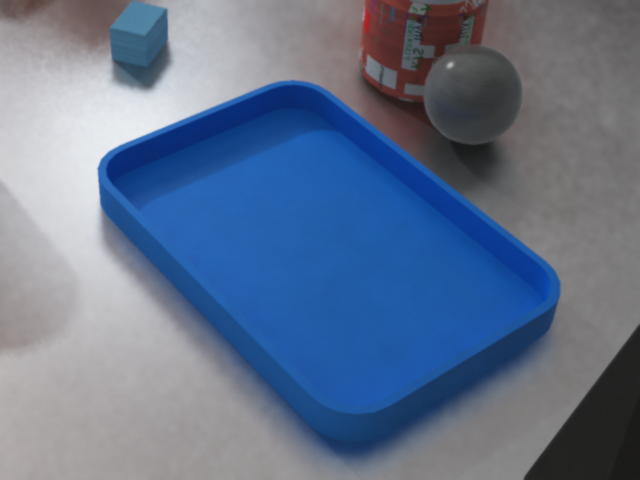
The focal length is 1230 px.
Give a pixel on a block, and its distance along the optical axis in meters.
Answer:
(139,34), 0.865 meters

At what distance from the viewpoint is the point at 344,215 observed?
774mm

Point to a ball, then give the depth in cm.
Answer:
(473, 94), 79.3 cm

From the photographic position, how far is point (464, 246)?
759 mm

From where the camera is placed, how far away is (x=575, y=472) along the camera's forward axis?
0.628 m

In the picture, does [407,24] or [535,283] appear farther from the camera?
[407,24]

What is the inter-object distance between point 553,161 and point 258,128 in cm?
20.1

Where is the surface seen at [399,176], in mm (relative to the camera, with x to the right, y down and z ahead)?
(52, -41, 801)

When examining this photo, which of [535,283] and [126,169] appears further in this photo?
[126,169]

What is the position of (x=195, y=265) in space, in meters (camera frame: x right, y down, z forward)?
(-0.074, 0.015, 0.732)

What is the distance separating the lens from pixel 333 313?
710 mm

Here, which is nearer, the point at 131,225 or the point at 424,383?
the point at 424,383

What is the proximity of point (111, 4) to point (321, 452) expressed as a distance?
0.449m

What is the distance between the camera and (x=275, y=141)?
82.5 cm

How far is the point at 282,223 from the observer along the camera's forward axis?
765mm

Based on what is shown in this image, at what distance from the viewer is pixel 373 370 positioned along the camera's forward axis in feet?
2.230

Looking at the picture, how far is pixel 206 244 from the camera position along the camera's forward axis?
0.746m

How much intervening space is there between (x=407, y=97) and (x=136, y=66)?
0.196 metres

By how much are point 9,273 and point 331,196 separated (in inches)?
8.11
